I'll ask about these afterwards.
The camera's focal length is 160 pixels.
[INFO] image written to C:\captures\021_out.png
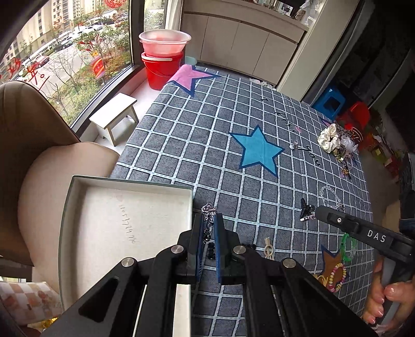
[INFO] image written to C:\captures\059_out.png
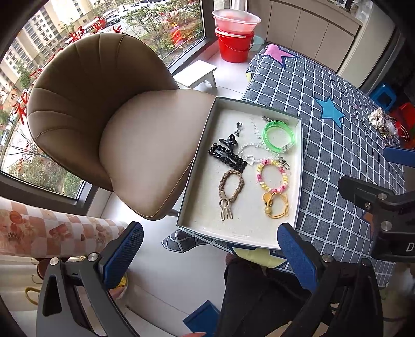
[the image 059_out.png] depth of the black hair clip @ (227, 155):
322 mm
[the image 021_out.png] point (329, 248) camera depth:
261 mm
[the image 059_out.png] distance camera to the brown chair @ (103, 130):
537 mm
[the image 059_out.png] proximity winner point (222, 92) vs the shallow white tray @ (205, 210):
The shallow white tray @ (205, 210)
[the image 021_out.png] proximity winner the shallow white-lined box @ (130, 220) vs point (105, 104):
The shallow white-lined box @ (130, 220)
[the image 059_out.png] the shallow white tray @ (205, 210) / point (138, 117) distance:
453 mm
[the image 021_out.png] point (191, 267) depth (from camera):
69 mm
